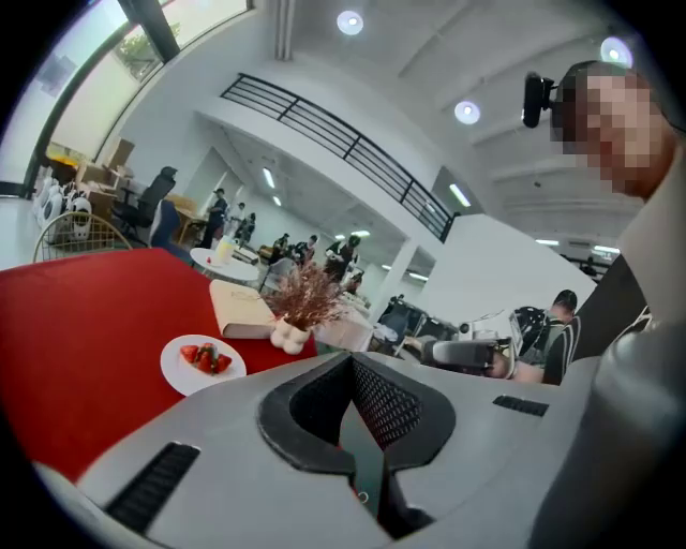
[request] When you look at this photo, can you tell me which of the two, the surface at <375, 134> or the surface at <215, 173>, is positioned farther away from the camera that took it?
[reply] surface at <215, 173>
[request] Work out how far the surface at <423, 246> is from the camera's viewpoint. Give it in m. Leave out the unit.
[reply] 3.36
[request] Determine the distance from the surface at <375, 134> to the surface at <200, 225>. Give it in m. Leave out the unit.
[reply] 4.43
[request] Does the surface at <236, 160> lie beyond 7 metres of the camera?
[reply] no
[request] For this image, determine the depth of the surface at <428, 139>. Give it in m. Leave out the unit.
[reply] 3.04
[request] How far off is the surface at <400, 203> from whoever took this picture? Give it in m. Leave out the unit.
[reply] 3.16
[request] Looking at this photo, what's the depth of the surface at <200, 225>? Give it in m. Leave out the unit.
[reply] 2.98
[request] What's the 3D distance the surface at <428, 139> to the surface at <236, 160>? Give it in m. Leave out the unit.
[reply] 5.29
